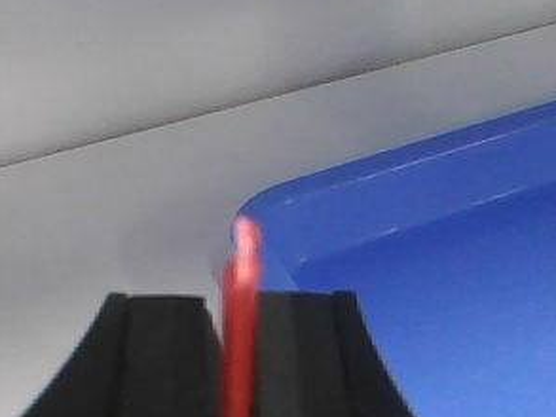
For my depth test, please say which of point (190,347) and point (539,364) is the farther object. point (539,364)
the depth at point (511,99)? 0.54 meters
the depth at point (435,232)? 0.43 meters
What is the distance between the camera and point (63,321)? 0.41 meters
Report the depth value at point (492,285). 0.40 meters
From where this photo was taken, how far away is point (522,264)? 0.41 meters
